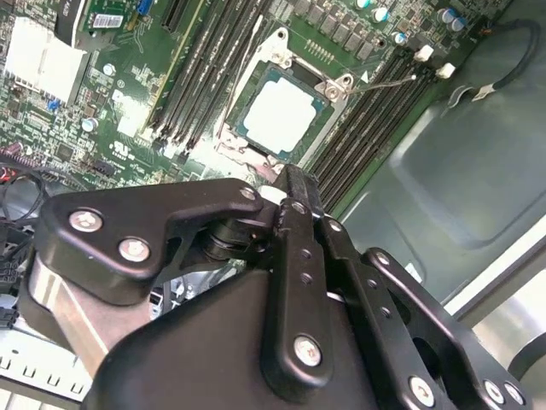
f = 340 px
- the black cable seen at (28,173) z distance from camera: 268 millimetres.
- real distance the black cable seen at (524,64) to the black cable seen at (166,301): 279 millimetres.
